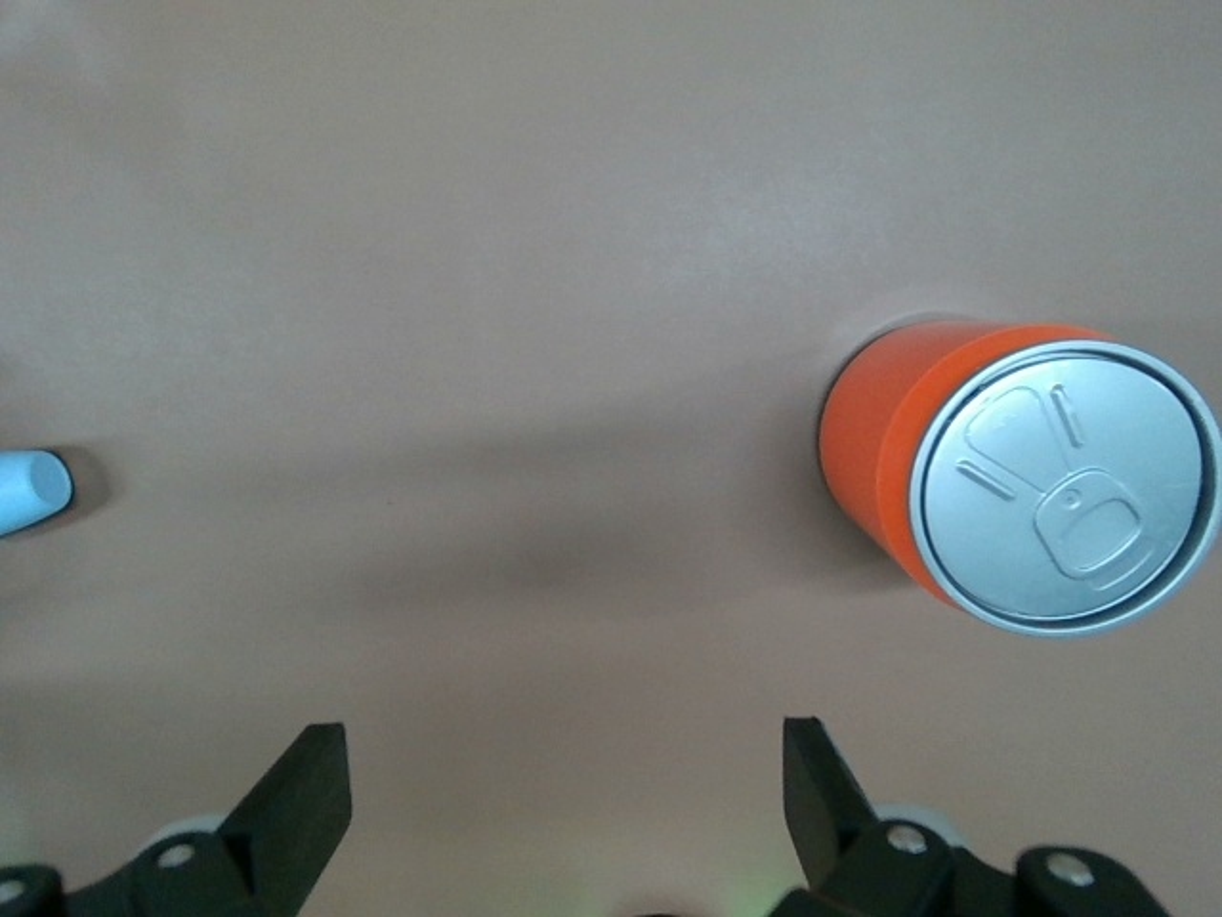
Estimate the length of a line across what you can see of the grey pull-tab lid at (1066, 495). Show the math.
Real size ≈ 16.2 cm
Endpoints: (1066, 342), (1066, 633)
Size in pixels = 633 - 342 = 291 px
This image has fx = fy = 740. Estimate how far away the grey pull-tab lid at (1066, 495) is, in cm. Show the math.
Distance = focal length * real size / size in pixels = 740 * 16.2 / 291 = 41.2 cm
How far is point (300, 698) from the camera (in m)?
0.683
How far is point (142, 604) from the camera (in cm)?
67.8
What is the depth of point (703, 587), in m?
0.632
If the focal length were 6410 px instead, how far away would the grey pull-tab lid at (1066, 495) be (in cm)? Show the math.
Distance = focal length * real size / size in pixels = 6410 * 16.2 / 291 = 356.8 cm
